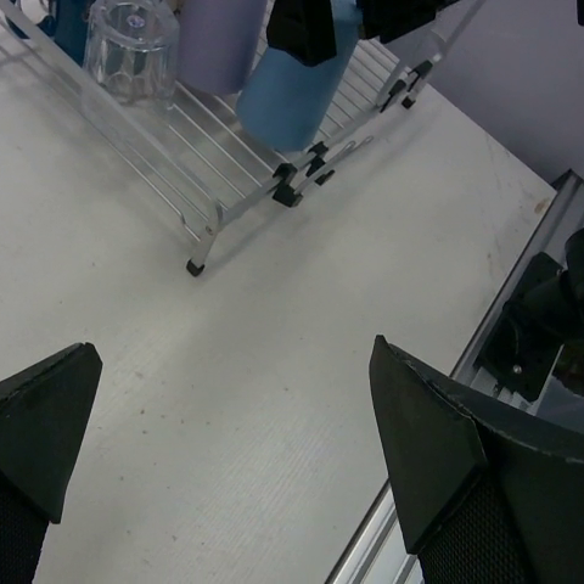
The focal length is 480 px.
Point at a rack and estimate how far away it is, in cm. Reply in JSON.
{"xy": [194, 155], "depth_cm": 49.3}
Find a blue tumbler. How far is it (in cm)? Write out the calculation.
Location: (286, 97)
Endpoints: (266, 50), (337, 86)
Size in the image = sqrt((337 - 266)^2 + (86 - 50)^2) = 80 px
Actual size: about 7.1 cm
Depth = focal length * actual size / size in the image = 480 * 7.1 / 80 = 42.6 cm
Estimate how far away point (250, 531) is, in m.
0.354
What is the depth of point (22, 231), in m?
0.400
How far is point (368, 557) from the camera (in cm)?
37.1
